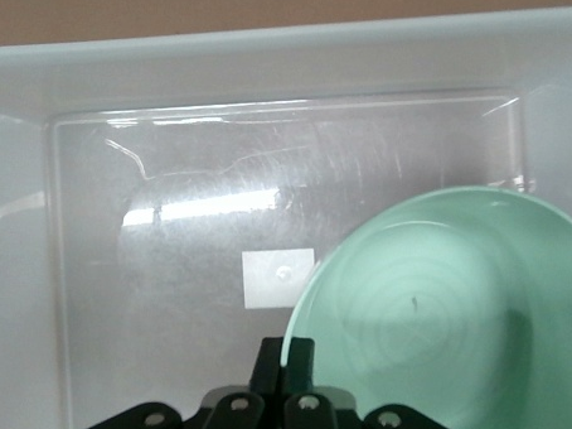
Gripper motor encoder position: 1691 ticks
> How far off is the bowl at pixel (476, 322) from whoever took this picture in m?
The bowl at pixel (476, 322) appears at a camera distance of 0.199 m.
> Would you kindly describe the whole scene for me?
A black gripper holds the rim of a pale green bowl over or inside a clear plastic bin. The bin's shiny bottom reflects bright light and shows a small white patch near the middle. A strip of brown surface is visible beyond the bin's edge at the top.
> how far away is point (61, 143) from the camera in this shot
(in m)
Seen from the camera, point (61, 143) lies at a depth of 0.318 m.
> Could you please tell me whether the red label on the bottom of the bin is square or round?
It's white, not red, and roughly square.
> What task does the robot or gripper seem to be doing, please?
Picking up or placing a bowl in a bin.
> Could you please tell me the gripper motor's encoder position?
The gripper motor's encoder position is 1691 ticks.
